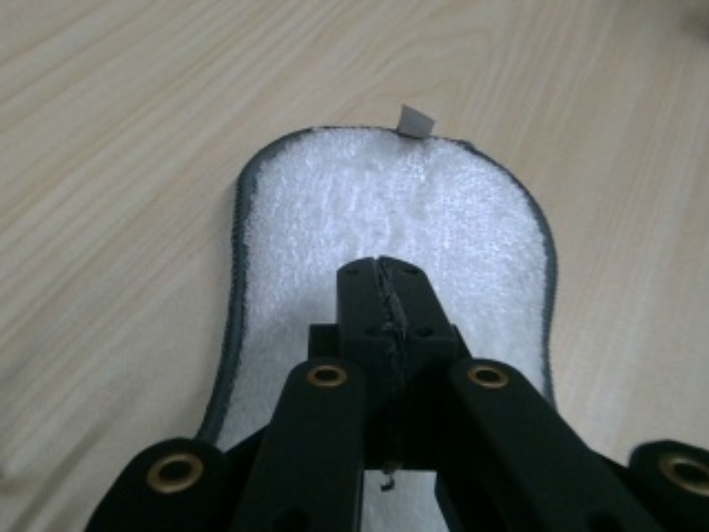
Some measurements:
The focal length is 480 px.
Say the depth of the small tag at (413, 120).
6.6 inches.

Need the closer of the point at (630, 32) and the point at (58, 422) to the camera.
The point at (58, 422).

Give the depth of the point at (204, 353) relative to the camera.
5.1 inches.

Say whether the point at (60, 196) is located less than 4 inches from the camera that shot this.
No.

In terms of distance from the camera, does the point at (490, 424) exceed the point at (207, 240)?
No.

